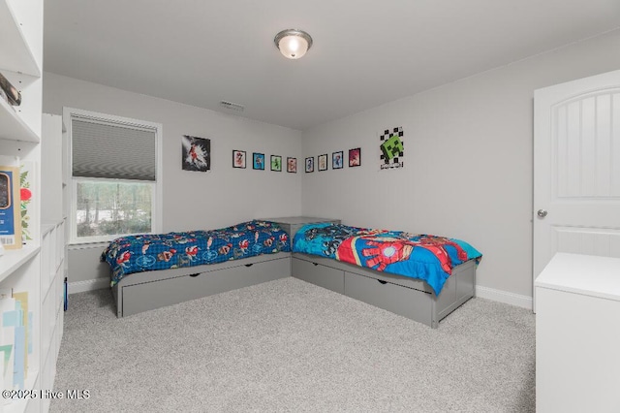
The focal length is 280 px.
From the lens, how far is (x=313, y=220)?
4199 millimetres

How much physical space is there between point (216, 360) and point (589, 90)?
131 inches

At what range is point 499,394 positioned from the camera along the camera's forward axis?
1.47 metres

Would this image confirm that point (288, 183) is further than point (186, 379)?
Yes

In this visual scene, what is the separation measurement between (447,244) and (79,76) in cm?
403

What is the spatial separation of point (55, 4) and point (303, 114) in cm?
280

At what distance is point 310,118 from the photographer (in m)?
4.35

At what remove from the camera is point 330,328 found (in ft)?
7.27

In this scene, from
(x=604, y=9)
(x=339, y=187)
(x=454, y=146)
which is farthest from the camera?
(x=339, y=187)

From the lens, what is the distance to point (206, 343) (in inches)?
78.1

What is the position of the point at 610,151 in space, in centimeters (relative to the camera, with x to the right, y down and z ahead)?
(224, -41, 210)

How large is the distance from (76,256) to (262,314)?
223 centimetres

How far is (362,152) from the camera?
13.2 ft

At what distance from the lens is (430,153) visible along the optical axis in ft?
10.7

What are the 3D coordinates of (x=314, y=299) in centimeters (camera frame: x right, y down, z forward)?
(4, 94, 285)

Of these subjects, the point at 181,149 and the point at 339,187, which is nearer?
the point at 181,149

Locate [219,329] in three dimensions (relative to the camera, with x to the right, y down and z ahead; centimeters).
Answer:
(-71, 96, 220)

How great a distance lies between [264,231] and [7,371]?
2707mm

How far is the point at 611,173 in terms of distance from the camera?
210 cm

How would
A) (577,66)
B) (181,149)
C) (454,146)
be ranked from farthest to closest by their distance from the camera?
(181,149)
(454,146)
(577,66)

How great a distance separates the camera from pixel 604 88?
2.11 m

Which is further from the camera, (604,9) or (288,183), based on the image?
(288,183)

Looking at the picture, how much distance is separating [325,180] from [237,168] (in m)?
1.39
